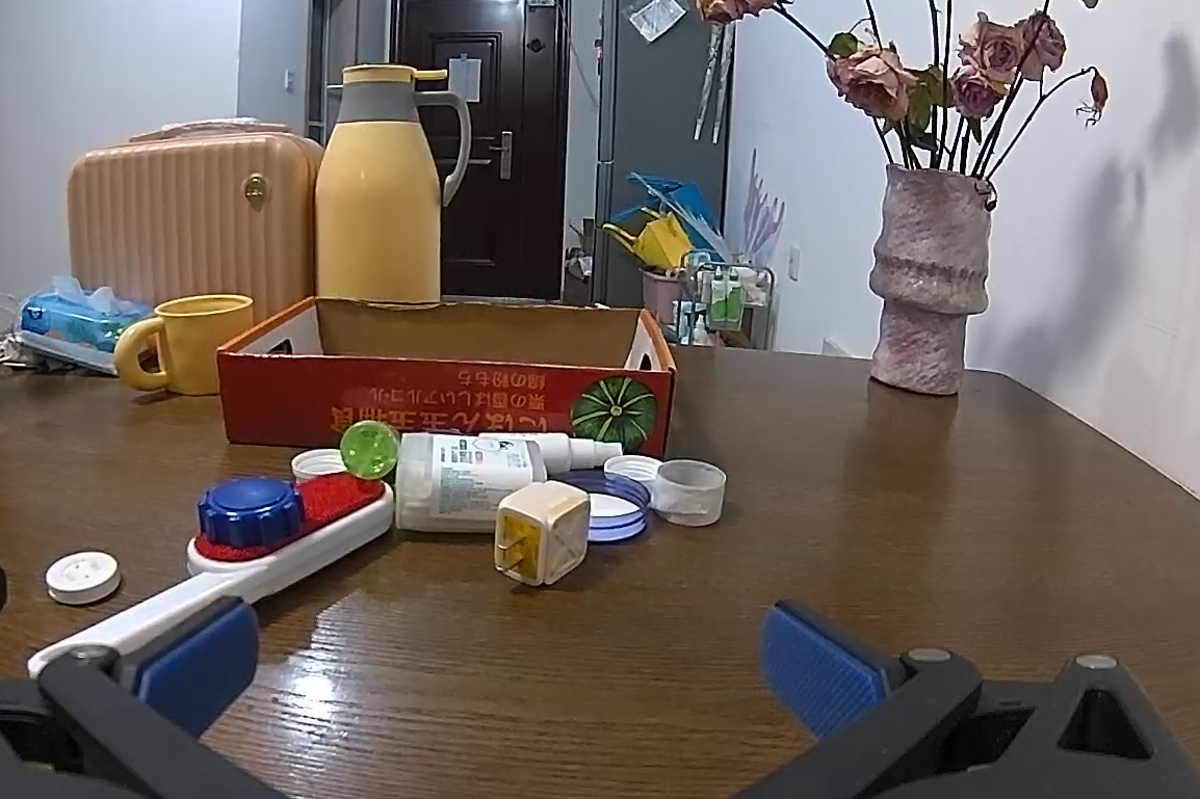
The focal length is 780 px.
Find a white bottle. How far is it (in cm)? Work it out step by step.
Pixel: (449, 481)
Opposite edges: (394, 481), (524, 486)
Apparent span = sqrt((524 - 394)^2 + (486 - 481)^2) = 130 px
Physical span ≈ 7.1 cm
Distance from the camera = focal length * physical span / apparent span = 780 * 7.1 / 130 = 42.6 cm
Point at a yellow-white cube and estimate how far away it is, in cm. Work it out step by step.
Pixel: (542, 524)
Opposite edges: (542, 481), (542, 584)
Apparent span = 584 - 481 = 103 px
Physical span ≈ 5.4 cm
Distance from the camera = focal length * physical span / apparent span = 780 * 5.4 / 103 = 40.9 cm
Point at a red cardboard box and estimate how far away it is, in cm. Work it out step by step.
Pixel: (316, 369)
Opposite edges: (219, 370), (673, 381)
Apparent span = sqrt((673 - 219)^2 + (381 - 370)^2) = 454 px
Physical span ≈ 32.1 cm
Distance from the camera = focal length * physical span / apparent span = 780 * 32.1 / 454 = 55.1 cm
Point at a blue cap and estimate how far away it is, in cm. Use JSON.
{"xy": [241, 514], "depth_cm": 34.5}
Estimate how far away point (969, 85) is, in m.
0.57
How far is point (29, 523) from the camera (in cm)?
41.4
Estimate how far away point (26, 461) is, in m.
0.50
